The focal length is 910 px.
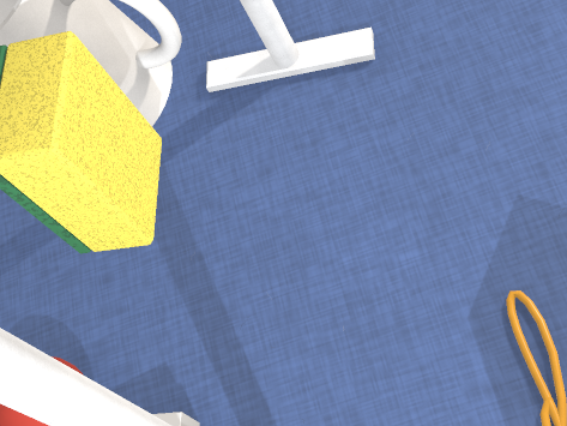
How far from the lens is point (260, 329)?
74.1cm

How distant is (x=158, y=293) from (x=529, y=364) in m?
0.311

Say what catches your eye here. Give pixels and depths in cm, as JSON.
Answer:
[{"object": "sponge", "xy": [68, 144], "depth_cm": 34.0}]

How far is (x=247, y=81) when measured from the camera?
845 millimetres

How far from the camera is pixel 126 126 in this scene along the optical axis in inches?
15.36

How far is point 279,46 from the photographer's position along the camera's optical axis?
804 mm

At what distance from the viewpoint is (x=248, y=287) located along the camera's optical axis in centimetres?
76.1

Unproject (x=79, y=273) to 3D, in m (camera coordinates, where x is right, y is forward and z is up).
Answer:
(-0.184, 0.820, -0.054)

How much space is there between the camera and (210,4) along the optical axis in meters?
0.912

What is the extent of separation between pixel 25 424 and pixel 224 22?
42.7 cm

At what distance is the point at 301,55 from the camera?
832 millimetres

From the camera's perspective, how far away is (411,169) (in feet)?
2.497

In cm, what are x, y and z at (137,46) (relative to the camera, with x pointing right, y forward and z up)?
(-7.5, 46.5, 8.6)
